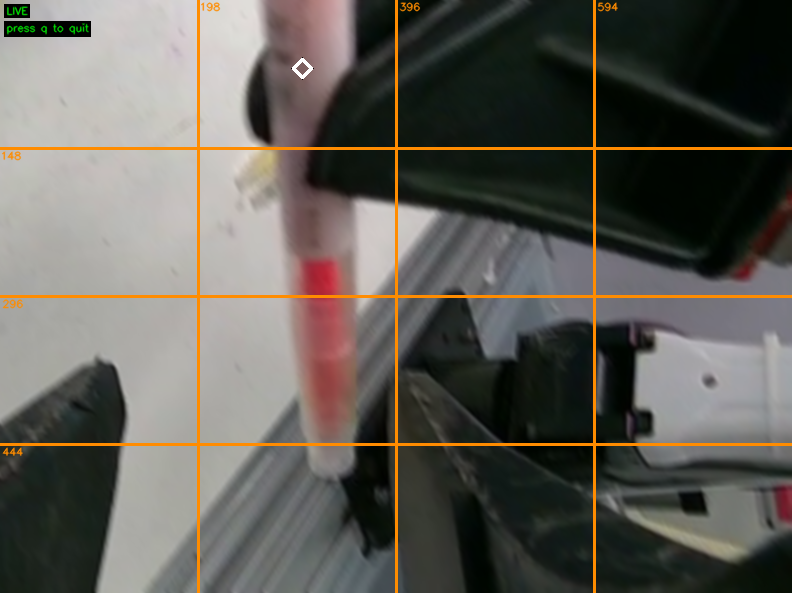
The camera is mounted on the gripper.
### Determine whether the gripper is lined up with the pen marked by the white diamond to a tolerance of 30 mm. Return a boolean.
false

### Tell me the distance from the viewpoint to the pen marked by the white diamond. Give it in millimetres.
105

